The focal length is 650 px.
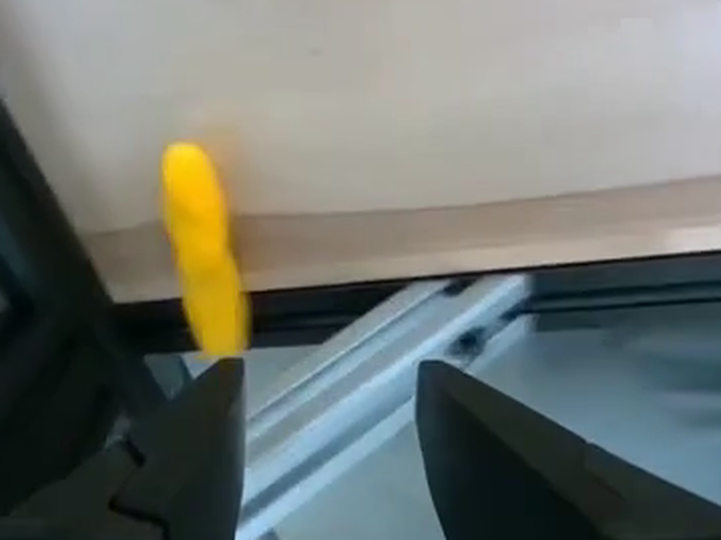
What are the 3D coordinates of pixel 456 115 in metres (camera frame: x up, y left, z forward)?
(0.033, -0.020, 0.141)

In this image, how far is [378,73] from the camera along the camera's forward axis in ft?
0.448

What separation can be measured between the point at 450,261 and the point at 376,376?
0.039 meters

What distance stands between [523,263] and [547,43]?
0.175ft

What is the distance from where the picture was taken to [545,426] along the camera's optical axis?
8.2 centimetres

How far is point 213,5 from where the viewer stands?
0.426 ft

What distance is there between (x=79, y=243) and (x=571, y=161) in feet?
0.413

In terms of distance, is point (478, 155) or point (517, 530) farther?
point (478, 155)

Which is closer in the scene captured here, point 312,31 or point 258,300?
point 312,31

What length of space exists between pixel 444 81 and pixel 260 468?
0.282 feet

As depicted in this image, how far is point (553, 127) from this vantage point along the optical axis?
0.142 meters

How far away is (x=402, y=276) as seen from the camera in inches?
6.66

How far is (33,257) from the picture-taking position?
15.8 cm

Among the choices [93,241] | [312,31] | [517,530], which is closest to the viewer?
[517,530]

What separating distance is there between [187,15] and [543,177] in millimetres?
84

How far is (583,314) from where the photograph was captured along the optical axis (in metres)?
0.167

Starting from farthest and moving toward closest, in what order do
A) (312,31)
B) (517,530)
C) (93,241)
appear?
(93,241) → (312,31) → (517,530)

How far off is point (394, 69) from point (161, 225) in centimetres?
7.3

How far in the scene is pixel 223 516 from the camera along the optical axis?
0.085m

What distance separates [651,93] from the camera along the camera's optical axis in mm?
137

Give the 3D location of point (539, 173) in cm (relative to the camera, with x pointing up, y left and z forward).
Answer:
(2.1, -3.8, 14.8)

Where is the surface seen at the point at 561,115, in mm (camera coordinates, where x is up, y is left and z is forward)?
(32, -40, 140)

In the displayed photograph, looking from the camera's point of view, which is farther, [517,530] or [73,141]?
[73,141]
